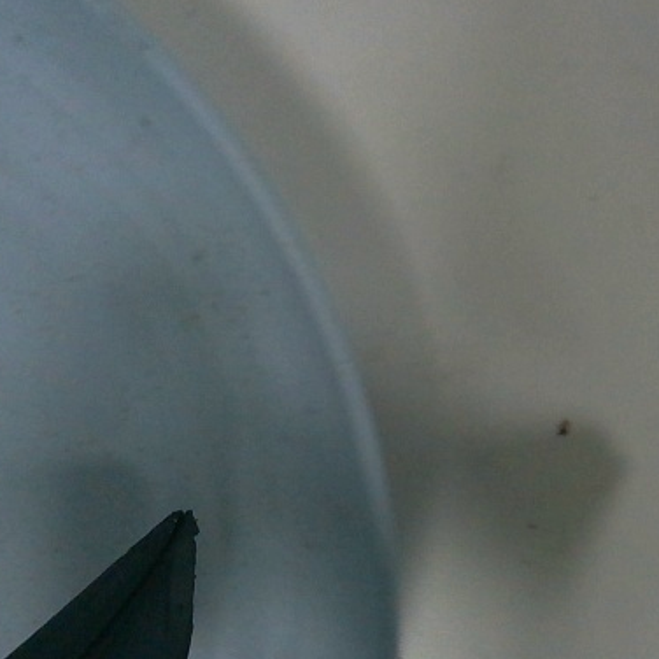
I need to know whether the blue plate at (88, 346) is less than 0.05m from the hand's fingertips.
no
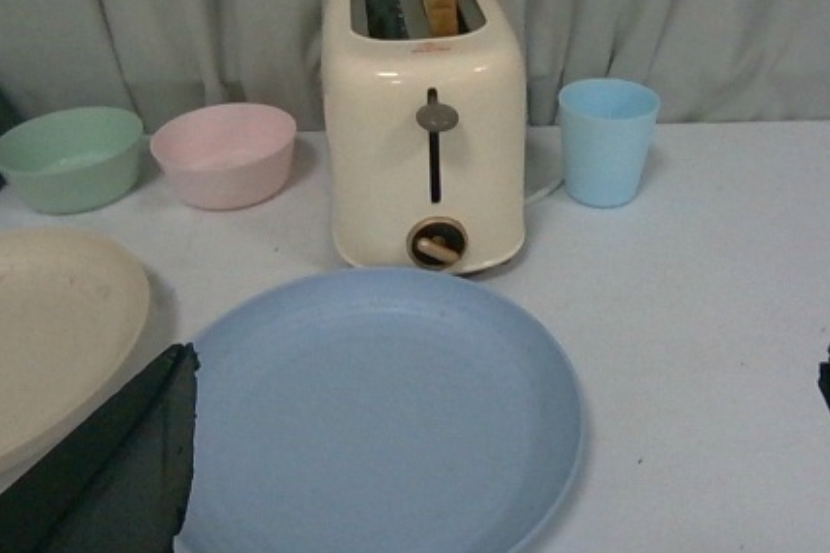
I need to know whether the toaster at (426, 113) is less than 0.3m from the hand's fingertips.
no
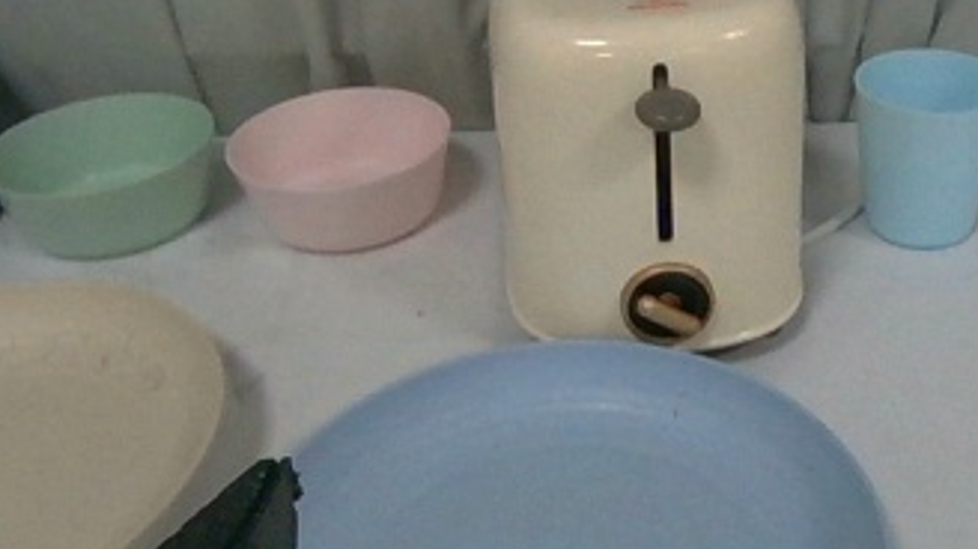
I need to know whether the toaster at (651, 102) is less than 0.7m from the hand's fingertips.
yes
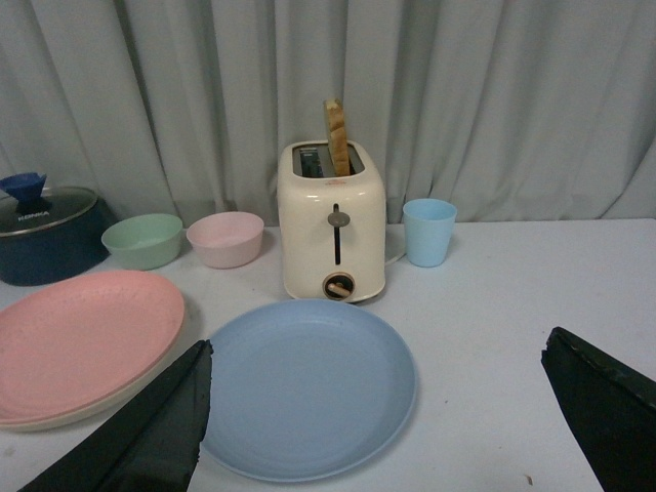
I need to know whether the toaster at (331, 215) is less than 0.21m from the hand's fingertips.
no
